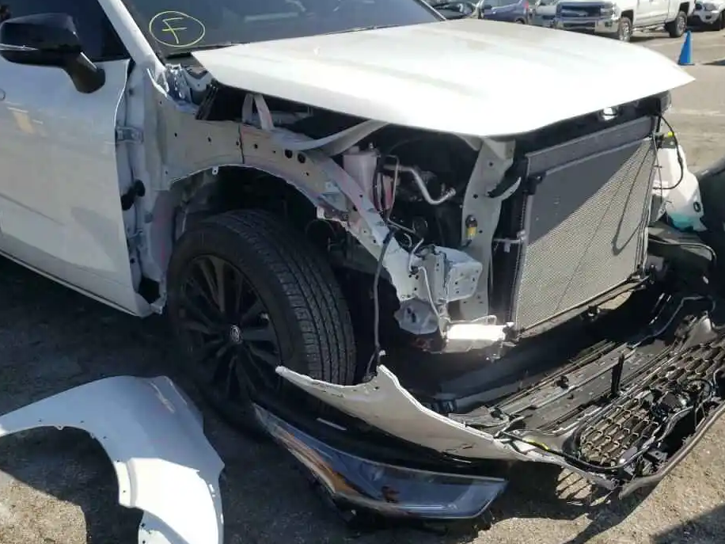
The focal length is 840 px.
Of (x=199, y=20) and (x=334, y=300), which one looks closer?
(x=334, y=300)

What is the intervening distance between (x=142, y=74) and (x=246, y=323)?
104 cm

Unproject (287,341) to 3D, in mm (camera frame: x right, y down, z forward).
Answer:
(-259, 241, 2899)

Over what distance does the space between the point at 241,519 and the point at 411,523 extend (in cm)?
63

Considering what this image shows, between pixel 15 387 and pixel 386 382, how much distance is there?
2367mm

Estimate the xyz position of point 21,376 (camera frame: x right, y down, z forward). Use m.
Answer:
(-1.65, 0.51, 4.03)

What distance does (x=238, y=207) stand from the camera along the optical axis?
134 inches

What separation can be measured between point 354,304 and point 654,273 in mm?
1403

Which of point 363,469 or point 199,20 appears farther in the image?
point 199,20

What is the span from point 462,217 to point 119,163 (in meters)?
1.41

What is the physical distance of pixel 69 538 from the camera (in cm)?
287

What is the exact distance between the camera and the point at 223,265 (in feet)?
10.1

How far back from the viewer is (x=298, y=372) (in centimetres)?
291

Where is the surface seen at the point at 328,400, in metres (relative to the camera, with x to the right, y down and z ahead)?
(-0.10, 0.39, 2.57)

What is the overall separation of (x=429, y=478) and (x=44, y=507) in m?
1.44

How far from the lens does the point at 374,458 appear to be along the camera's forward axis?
275cm

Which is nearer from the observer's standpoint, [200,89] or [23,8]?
[200,89]

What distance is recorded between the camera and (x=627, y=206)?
332 centimetres

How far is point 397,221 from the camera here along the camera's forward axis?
286 cm

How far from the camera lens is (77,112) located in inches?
133

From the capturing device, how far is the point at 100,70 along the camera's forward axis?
10.9 feet
